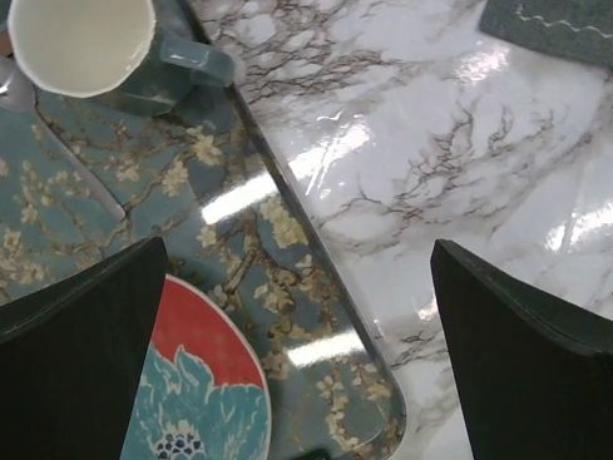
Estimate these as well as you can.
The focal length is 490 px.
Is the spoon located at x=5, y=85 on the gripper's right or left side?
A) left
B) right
A)
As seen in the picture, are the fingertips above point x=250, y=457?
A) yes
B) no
A)
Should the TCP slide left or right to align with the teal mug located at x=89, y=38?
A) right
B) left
B)
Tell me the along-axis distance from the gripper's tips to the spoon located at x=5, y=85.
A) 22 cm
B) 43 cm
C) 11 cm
A)
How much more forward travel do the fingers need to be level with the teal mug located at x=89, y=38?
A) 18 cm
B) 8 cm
A)
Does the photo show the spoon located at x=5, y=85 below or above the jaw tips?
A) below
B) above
B)
